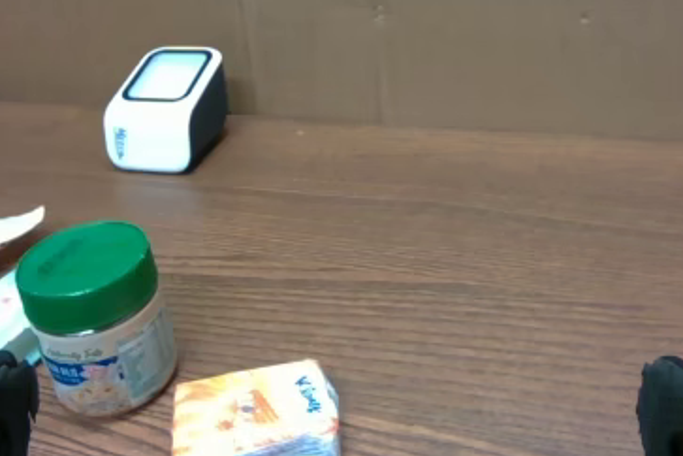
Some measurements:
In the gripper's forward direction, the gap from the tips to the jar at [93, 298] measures 16.2 cm.
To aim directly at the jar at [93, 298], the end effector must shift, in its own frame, down.
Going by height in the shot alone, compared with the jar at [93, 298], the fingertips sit lower.
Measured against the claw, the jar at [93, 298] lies left.
